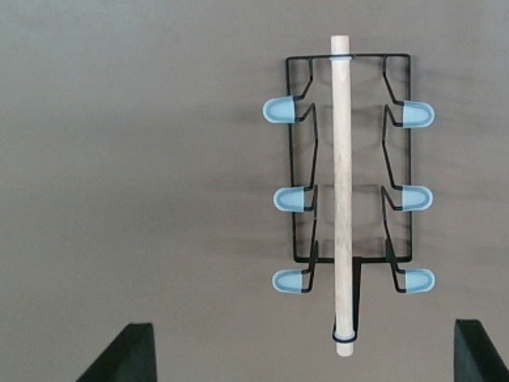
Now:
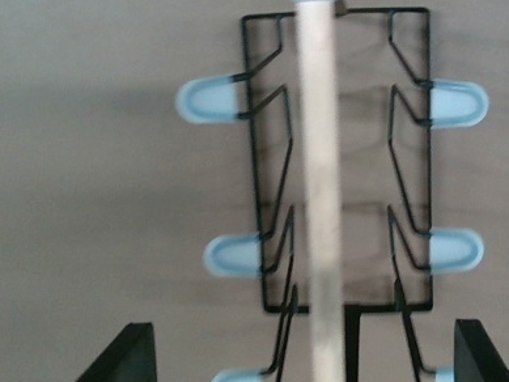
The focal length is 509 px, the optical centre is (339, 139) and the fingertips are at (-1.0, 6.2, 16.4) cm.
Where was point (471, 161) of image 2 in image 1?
[439, 157]
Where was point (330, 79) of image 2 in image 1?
[349, 112]
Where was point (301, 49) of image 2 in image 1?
[333, 93]
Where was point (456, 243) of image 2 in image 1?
[417, 194]
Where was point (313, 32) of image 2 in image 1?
[340, 82]
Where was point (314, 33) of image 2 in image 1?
[341, 83]
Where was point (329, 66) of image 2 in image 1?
[349, 104]
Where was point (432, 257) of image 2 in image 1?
[404, 202]
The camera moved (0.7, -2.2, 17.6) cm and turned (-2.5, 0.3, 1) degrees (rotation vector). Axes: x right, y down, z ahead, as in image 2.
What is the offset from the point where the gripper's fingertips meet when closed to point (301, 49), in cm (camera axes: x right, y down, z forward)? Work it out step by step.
Same point in image 1: (333, 93)
Lens distortion: small
With the camera's turn undone = (333, 93) rotated by (2.5, -0.3, -1) degrees = (329, 71)
Shift in x = 329 - 301 = 28 px
Pixels from centre = 329 - 339 = -10 px
Depth = (focal length * move right - pixels from centre * move ahead) / shift = (509 * 0.7 - (-10) * 17.6) / 28 = (356.3 - (-176)) / 28 = 532.3 / 28 = 19.0 cm
Right of the camera = (x - centre x) * depth / focal length = (301 - 339) * 19.0 / 509 = -1.4 cm
Down from the camera = (y - centre y) * depth / focal length = (49 - 139) * 19.0 / 509 = -3.4 cm
Offset = (right, down, depth) - fingertips = (-1.4, -3.4, 19.0) - (-1.0, 6.2, 16.4) = (-0.4, -9.6, 2.6) cm
Is that point where the fingertips would close? no
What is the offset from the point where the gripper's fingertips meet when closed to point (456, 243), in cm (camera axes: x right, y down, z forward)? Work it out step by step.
Same point in image 1: (417, 194)
Lens distortion: small
With the camera's turn undone = (417, 194) rotated by (2.5, -0.3, -1) degrees = (415, 170)
Shift in y = 170 - 243 = -73 px
Pixels from centre = 170 - 139 = 31 px
Depth = (focal length * move down - pixels from centre * move ahead) / shift = (509 * (-2.2) - 31 * 17.6) / (-73) = (-1119.8 - 545.6) / (-73) = -1665.4 / (-73) = 22.8 cm
Right of the camera = (x - centre x) * depth / focal length = (456 - 339) * 22.8 / 509 = 5.2 cm
Down from the camera = (y - centre y) * depth / focal length = (243 - 139) * 22.8 / 509 = 4.7 cm
Offset = (right, down, depth) - fingertips = (5.2, 4.7, 22.8) - (-1.0, 6.2, 16.4) = (6.2, -1.5, 6.4) cm
Is that point where the fingertips would close? no
